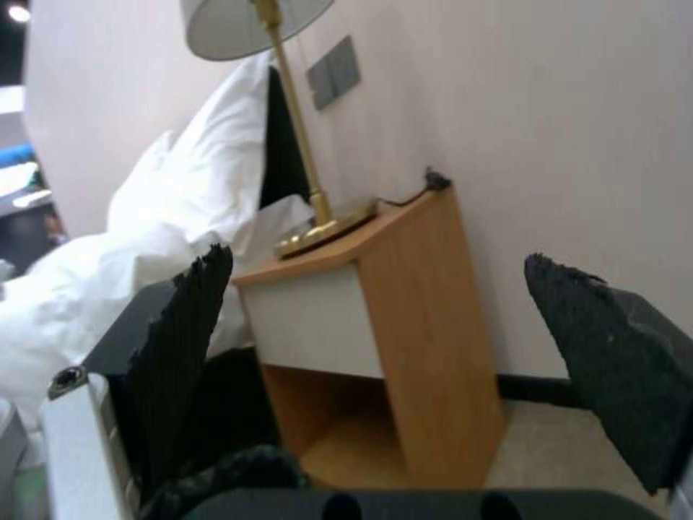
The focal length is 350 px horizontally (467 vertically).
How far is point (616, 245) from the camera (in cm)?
62.1
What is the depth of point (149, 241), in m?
0.656
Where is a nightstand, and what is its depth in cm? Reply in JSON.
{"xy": [369, 327], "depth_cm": 52.5}
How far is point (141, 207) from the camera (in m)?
1.124
